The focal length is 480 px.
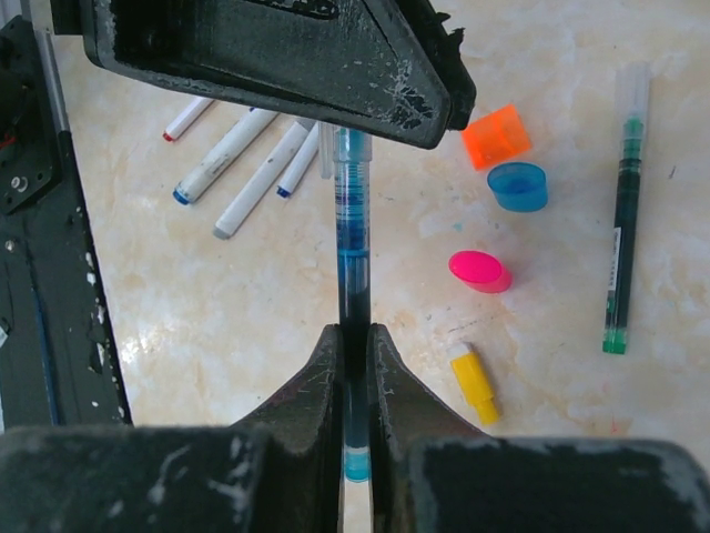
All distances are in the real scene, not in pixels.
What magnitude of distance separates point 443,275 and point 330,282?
0.228 feet

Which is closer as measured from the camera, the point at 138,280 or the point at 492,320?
the point at 492,320

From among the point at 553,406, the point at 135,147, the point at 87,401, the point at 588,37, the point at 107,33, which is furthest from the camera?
the point at 135,147

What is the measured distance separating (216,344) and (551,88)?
0.253m

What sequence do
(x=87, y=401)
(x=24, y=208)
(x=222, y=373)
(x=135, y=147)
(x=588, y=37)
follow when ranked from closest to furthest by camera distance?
(x=588, y=37)
(x=222, y=373)
(x=87, y=401)
(x=135, y=147)
(x=24, y=208)

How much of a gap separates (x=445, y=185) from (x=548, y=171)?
0.055 m

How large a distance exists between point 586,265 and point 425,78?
164 millimetres

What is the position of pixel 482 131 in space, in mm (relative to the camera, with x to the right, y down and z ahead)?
(67, -71, 252)

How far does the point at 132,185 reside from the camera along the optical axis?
37.8 centimetres

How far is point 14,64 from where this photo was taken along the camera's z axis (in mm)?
462

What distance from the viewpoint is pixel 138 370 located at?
34.2 centimetres

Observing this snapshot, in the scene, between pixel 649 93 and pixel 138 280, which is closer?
pixel 649 93

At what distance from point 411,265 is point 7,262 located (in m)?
0.361

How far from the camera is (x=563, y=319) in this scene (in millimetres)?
231

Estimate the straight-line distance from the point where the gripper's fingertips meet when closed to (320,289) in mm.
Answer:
145

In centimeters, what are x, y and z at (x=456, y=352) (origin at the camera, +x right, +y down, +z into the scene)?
(5.3, 4.5, 24.8)

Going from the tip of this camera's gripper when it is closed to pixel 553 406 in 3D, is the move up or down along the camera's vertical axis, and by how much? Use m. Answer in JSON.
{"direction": "down", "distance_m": 0.046}

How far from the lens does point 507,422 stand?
0.232m

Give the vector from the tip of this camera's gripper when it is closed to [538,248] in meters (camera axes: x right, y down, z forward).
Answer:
(0.092, -0.031, 0.093)

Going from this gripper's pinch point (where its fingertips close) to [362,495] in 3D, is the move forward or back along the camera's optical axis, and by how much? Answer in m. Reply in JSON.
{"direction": "back", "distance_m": 0.028}

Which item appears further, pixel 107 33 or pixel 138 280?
pixel 138 280

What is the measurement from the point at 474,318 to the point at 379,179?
0.100 m

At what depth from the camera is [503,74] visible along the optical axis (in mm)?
266

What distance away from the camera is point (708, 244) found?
210 mm

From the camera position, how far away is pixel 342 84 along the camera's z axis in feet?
0.367

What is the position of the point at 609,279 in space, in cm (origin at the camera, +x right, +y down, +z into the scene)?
(12.2, 0.6, 22.5)

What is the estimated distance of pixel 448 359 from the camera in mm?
251
